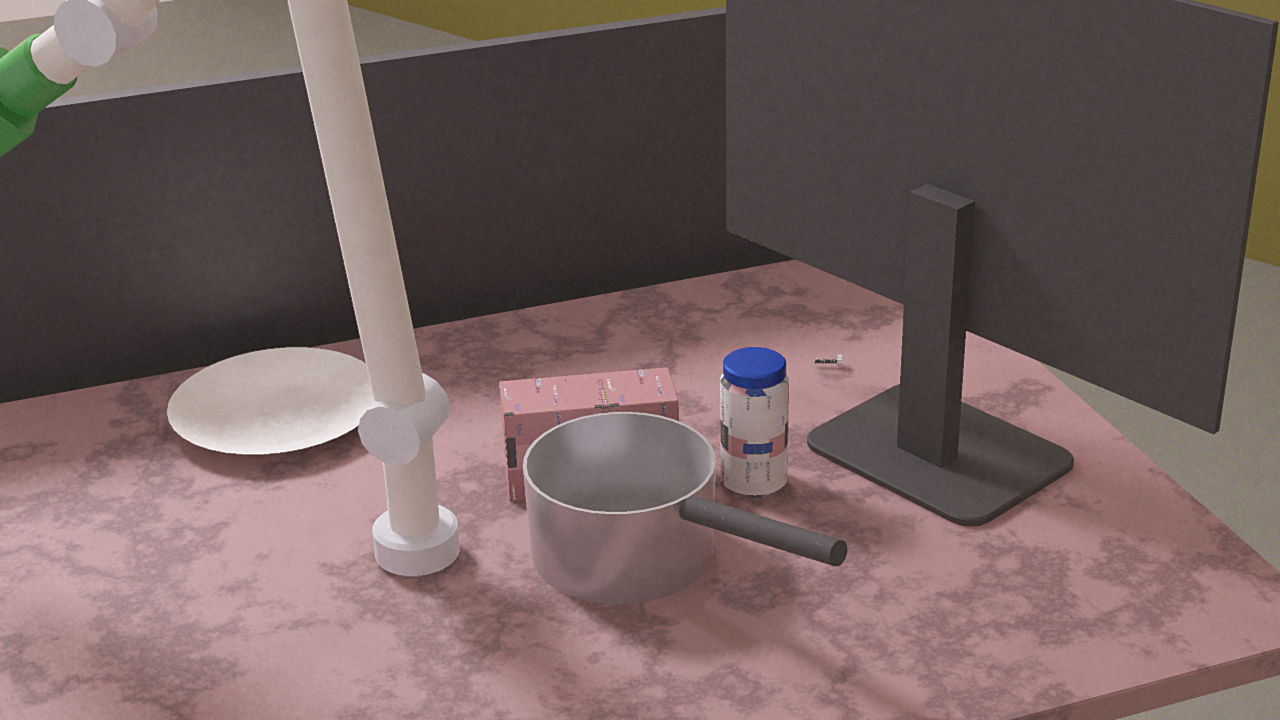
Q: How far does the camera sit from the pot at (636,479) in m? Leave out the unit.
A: 1.8
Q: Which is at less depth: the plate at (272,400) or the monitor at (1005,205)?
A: monitor
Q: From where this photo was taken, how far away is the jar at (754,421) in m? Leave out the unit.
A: 1.7
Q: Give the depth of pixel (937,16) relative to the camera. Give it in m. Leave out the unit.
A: 1.6
